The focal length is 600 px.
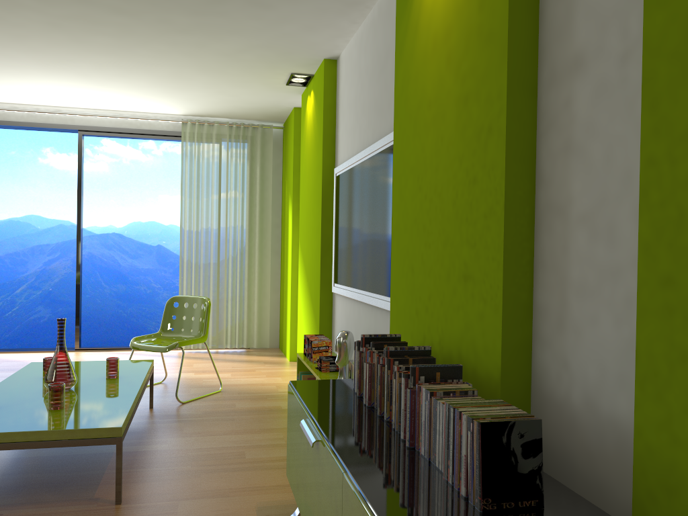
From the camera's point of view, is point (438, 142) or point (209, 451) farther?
point (209, 451)

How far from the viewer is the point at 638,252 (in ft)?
4.02

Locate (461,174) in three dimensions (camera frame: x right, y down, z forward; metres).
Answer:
(0.41, -0.29, 2.08)

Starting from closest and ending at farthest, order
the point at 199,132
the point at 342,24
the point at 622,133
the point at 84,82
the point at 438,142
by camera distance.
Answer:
the point at 622,133 → the point at 438,142 → the point at 342,24 → the point at 84,82 → the point at 199,132

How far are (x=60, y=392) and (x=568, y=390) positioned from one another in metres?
2.40

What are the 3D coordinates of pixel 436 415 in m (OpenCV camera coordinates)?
(0.24, 0.41, 1.57)

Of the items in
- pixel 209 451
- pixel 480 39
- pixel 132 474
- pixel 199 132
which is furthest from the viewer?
pixel 199 132

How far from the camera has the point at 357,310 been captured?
389cm

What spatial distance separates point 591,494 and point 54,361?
284 centimetres

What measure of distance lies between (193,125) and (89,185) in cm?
659

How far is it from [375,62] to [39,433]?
2.63 meters

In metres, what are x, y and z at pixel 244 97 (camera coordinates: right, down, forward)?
(-0.96, -1.56, 5.79)

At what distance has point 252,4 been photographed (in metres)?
3.61

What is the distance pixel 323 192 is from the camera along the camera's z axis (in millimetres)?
4607

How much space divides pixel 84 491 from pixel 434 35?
2559 millimetres

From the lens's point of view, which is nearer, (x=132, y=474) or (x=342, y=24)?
(x=132, y=474)

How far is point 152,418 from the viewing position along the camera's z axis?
13.2ft

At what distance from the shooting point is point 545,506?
1.34 m

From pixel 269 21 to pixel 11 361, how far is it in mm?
4313

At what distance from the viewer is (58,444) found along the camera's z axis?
8.50 ft

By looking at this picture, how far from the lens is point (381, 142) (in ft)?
10.8

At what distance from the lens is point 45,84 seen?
215 inches

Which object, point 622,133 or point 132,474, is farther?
point 132,474
